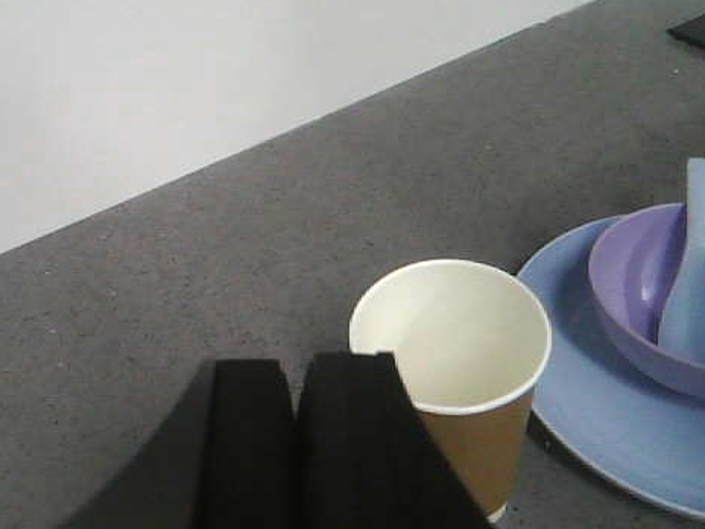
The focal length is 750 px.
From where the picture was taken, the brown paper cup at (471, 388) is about 39 cm away.
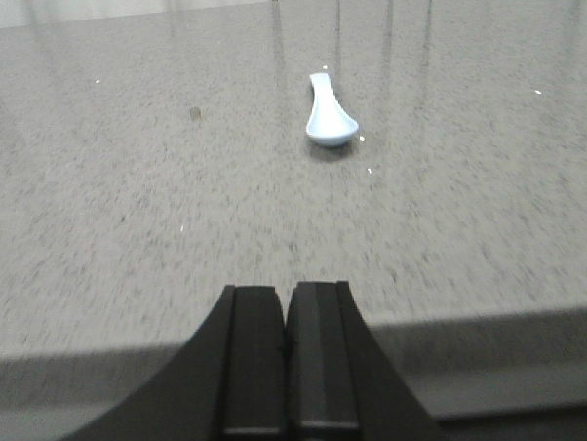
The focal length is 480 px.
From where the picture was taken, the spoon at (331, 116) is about 34 cm away.
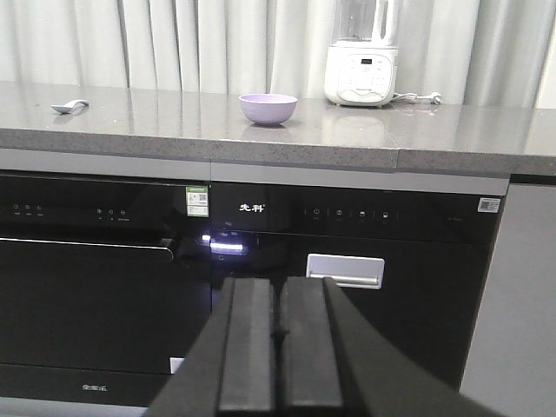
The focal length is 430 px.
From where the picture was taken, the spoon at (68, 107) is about 99 cm away.
